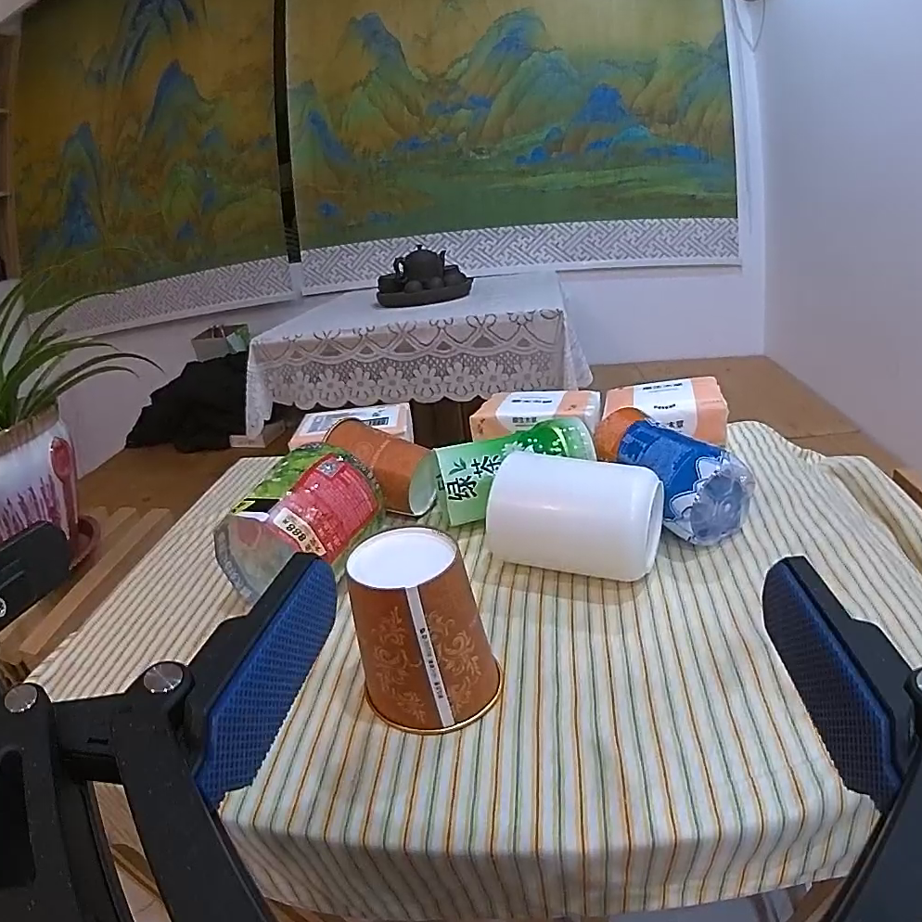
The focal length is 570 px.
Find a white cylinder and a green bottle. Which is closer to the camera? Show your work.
White cylinder: at (557, 512), depth ≈ 33.2 cm
Green bottle: at (469, 467), depth ≈ 40.4 cm
Compare the depths: 33.2 < 40.4
Closer: white cylinder
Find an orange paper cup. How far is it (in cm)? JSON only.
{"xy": [433, 675], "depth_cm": 23.2}
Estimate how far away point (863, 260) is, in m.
1.199
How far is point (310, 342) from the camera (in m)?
1.172
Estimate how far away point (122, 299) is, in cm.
175.5
